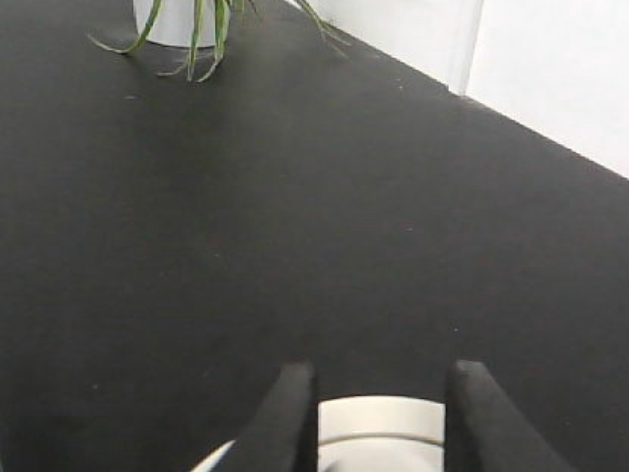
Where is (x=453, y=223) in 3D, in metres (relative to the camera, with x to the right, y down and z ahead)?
(0.143, -0.012, 0.759)

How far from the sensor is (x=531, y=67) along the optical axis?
101.9 centimetres

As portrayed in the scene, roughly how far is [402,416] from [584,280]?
58.8cm

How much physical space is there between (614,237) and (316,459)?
0.725 meters

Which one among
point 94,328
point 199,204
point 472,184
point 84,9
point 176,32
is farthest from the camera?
point 84,9

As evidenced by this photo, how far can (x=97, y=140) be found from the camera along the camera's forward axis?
867 millimetres

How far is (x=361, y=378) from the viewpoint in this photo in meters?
0.535

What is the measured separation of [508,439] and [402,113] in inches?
38.27

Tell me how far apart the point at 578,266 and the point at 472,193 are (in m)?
0.167

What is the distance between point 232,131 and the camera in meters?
0.928

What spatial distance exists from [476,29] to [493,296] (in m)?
0.592

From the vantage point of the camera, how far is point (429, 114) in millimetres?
1050

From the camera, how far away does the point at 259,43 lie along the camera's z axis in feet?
4.210

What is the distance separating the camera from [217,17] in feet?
3.726

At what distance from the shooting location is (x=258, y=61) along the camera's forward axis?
1.189 m

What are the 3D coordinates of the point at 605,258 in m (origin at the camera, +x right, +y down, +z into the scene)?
(0.286, 0.023, 0.719)

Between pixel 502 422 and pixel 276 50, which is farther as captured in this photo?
pixel 276 50

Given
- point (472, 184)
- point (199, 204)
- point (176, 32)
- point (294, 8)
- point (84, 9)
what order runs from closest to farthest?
1. point (199, 204)
2. point (472, 184)
3. point (176, 32)
4. point (84, 9)
5. point (294, 8)

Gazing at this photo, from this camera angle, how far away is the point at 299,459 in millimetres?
92

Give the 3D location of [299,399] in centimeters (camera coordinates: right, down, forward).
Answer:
(-0.2, 2.3, 10.7)

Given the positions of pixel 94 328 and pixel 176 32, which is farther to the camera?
pixel 176 32

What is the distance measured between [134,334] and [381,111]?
580 millimetres

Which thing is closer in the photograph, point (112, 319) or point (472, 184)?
point (112, 319)
